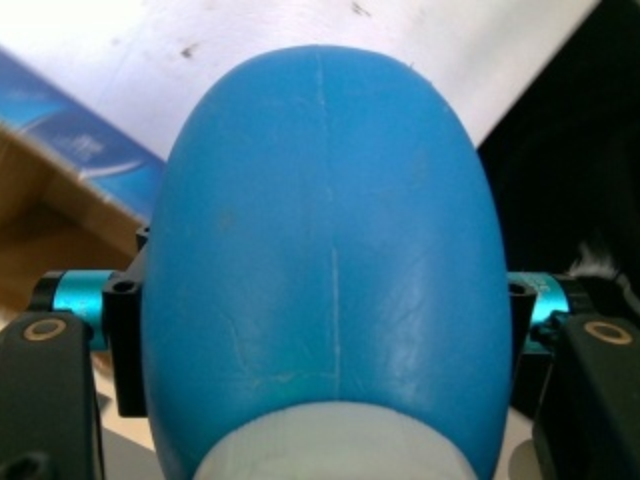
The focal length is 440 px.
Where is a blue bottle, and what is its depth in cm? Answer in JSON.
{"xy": [321, 231], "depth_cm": 6.8}
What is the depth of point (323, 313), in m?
0.065
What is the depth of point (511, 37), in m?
0.369
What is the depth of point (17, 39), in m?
0.343
